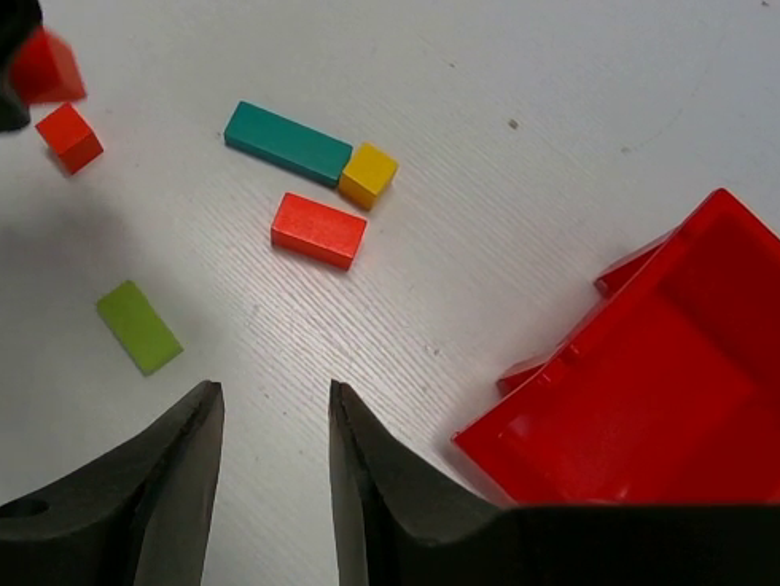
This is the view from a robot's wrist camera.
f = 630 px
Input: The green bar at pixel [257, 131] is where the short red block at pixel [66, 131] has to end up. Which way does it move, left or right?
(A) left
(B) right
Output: B
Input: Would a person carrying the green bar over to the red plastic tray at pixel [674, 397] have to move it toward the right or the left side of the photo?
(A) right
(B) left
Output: A
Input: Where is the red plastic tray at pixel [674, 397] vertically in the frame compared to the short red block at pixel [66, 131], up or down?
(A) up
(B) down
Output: B
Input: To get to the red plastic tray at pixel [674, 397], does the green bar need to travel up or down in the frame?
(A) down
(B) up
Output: A
